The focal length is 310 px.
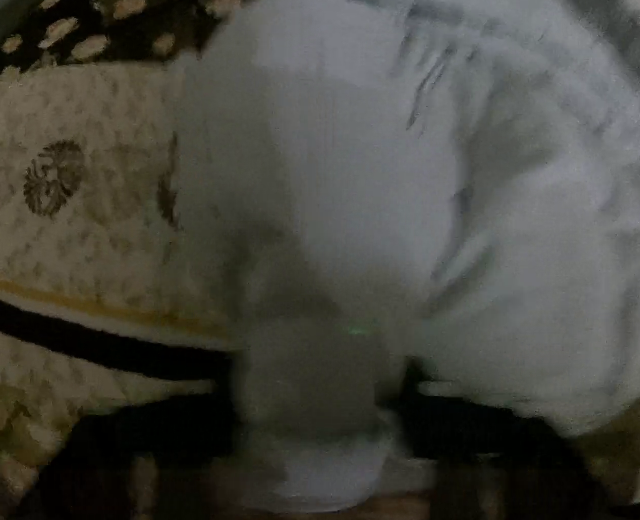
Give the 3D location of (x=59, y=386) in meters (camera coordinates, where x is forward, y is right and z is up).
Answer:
(0.120, -0.145, -0.072)

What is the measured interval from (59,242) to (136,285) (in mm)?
62

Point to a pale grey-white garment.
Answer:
(418, 192)

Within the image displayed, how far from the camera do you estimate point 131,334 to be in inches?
5.60

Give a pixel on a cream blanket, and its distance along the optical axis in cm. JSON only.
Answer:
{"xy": [51, 212], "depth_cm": 14.2}

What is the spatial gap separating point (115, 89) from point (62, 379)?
19.2 cm

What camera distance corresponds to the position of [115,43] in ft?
0.557

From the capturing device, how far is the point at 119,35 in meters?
0.172

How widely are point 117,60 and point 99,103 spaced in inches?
1.78

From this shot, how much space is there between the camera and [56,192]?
0.474 feet

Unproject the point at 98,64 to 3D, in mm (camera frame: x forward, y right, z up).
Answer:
(163, -171, 150)

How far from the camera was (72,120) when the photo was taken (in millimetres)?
151

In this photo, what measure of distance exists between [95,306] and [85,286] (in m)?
0.014

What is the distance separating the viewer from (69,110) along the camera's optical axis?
15.0cm

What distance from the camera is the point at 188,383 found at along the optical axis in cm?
14.3

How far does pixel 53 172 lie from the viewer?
0.145 meters
